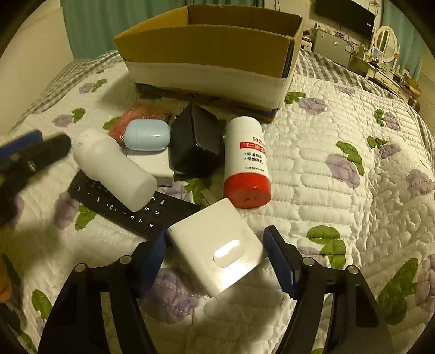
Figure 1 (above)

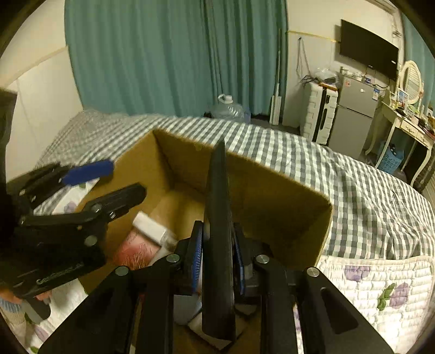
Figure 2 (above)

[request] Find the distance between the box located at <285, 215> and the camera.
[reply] 0.17 m.
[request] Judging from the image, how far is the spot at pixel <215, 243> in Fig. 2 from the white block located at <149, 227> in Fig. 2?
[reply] 0.13 m.
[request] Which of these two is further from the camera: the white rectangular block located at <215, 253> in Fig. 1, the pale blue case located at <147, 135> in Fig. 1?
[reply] The pale blue case.
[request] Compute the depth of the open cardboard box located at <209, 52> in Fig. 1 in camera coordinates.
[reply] 0.12 m.
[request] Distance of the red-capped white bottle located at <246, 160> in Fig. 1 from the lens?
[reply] 0.12 m.
